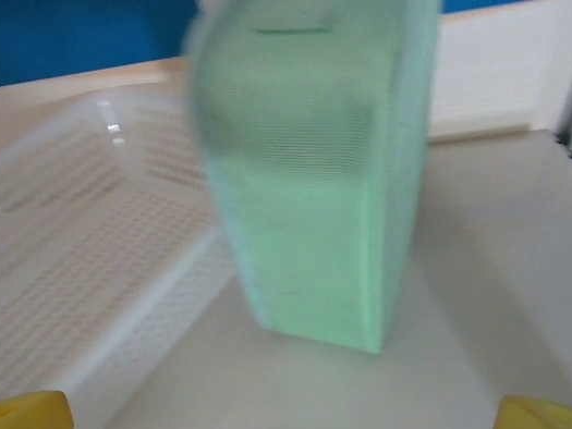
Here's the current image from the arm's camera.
### Toward the mint-green case at column 309, row 98 in the image: is the white basket at column 80, row 256 moved up or down?
up

### Looking at the image, are the gripper's fingertips to the left or to the right of the mint-green case at column 309, row 98?
left

### To get the white basket at column 80, row 256 over to the mint-green case at column 309, row 98, would it have to move closer to the camera or farther from the camera?
closer

